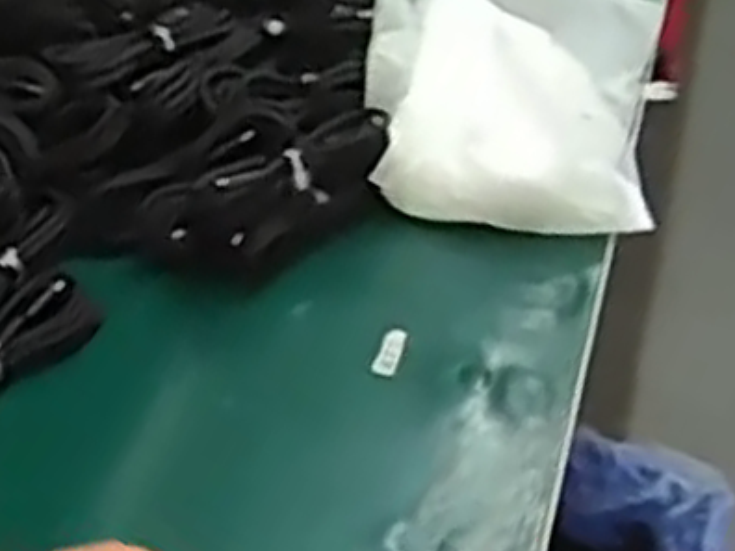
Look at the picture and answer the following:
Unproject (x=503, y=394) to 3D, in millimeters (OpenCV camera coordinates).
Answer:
(60, 52, 603)

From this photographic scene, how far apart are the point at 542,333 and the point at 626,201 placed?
10.2cm

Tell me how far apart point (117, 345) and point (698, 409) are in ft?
5.64

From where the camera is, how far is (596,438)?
1.26 metres

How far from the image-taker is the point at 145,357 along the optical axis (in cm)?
59.7

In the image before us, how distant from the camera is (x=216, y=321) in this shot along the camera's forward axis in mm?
620

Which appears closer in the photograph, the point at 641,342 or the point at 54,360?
the point at 54,360

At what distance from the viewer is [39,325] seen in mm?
595

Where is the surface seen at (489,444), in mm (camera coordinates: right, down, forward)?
(52, 72, 584)

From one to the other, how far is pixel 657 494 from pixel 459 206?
64.6cm

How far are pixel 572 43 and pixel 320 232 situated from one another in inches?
9.40

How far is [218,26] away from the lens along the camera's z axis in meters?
0.71

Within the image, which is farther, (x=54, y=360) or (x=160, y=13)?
(x=160, y=13)

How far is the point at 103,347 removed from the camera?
0.59m

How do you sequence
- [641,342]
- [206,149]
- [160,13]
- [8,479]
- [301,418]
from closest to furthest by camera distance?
[8,479], [301,418], [206,149], [160,13], [641,342]

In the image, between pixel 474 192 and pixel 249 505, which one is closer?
pixel 249 505

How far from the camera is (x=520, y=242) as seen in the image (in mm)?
687

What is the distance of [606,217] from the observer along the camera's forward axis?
683mm

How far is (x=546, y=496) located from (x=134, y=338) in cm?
19.0

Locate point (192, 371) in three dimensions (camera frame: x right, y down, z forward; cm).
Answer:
(-7.5, 4.1, 59.5)

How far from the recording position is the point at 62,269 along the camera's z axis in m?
0.62

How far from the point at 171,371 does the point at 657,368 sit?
5.596 feet

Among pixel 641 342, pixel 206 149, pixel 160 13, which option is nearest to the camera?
pixel 206 149
